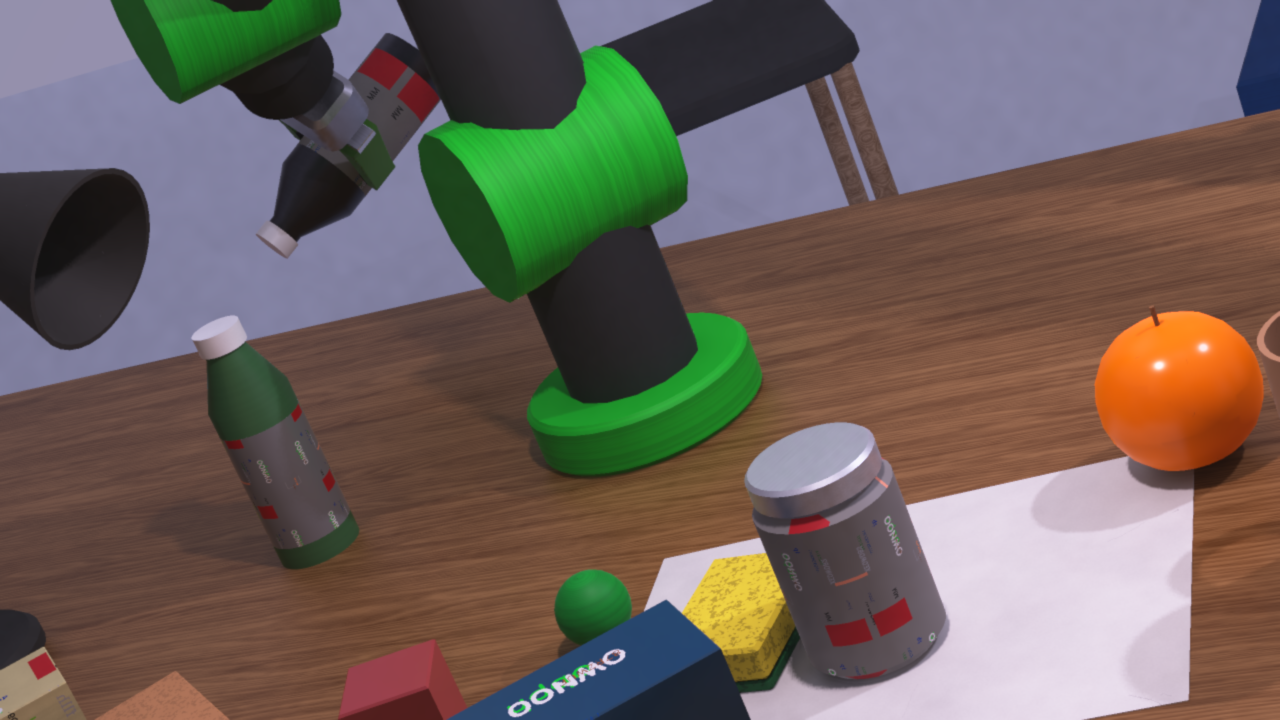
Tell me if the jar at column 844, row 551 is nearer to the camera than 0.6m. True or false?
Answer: false
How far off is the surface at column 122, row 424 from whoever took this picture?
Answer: 1.83m
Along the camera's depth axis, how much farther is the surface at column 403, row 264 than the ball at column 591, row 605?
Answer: 2.95m
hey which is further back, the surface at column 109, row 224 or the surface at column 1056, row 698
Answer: the surface at column 109, row 224
